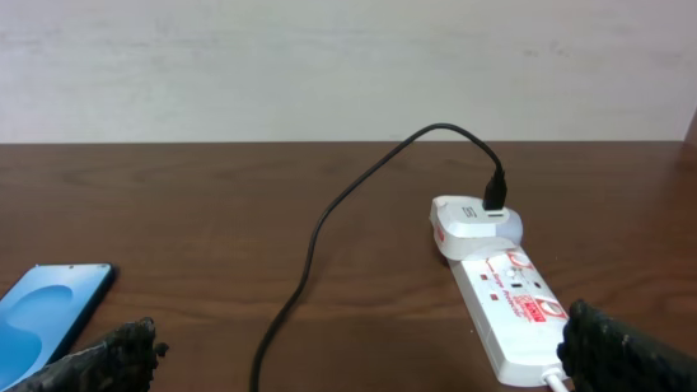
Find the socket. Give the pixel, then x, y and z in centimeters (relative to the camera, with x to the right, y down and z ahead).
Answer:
[509,293], at (12.0, 7.3, 30.6)

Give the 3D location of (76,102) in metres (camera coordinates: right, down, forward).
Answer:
(-0.377, -0.130, 0.568)

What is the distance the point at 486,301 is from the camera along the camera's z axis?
0.990ft

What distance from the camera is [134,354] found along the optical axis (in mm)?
84

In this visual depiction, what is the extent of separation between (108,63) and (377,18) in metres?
0.358

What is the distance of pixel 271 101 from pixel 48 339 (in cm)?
38.7

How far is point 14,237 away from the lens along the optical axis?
39.9 centimetres

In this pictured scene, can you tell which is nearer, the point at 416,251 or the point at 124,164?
the point at 416,251

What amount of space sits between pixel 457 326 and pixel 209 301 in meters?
0.196

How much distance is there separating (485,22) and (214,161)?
1.302 ft

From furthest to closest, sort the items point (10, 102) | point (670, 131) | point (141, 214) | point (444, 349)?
point (670, 131) → point (10, 102) → point (141, 214) → point (444, 349)

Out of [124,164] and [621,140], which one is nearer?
[124,164]

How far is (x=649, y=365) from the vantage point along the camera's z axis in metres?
0.067

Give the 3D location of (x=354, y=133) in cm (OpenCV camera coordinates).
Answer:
(0.9, -9.1, 60.2)

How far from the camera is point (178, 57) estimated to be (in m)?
0.542

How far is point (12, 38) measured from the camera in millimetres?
526

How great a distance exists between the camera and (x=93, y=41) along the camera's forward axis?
53.0 cm

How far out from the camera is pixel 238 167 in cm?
53.6
